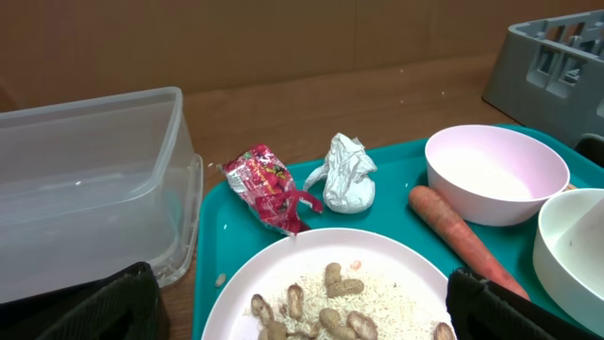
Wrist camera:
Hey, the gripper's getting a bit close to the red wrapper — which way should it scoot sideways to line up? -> left
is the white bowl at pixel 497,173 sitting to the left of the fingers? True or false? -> False.
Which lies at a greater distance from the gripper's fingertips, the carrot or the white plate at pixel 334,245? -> carrot
